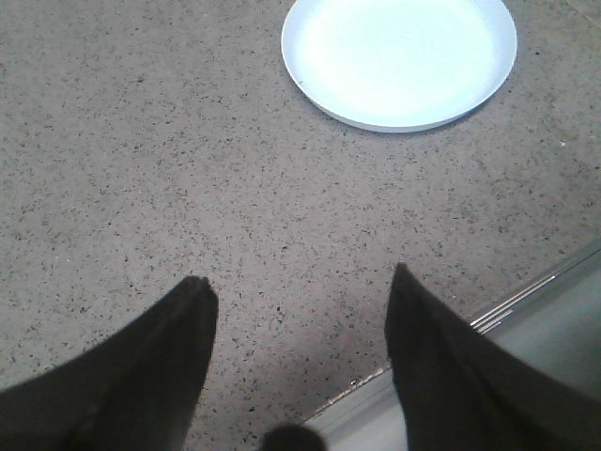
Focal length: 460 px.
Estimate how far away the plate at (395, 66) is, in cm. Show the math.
True span ~ 17.2 cm
Opposite edges: (285, 66), (512, 66)
Apparent span = 512 - 285 = 227 px
Distance = focal length * true span / apparent span = 460 * 17.2 / 227 = 34.9 cm
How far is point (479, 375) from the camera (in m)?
0.076
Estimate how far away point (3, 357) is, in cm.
29.1
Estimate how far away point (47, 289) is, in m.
0.310
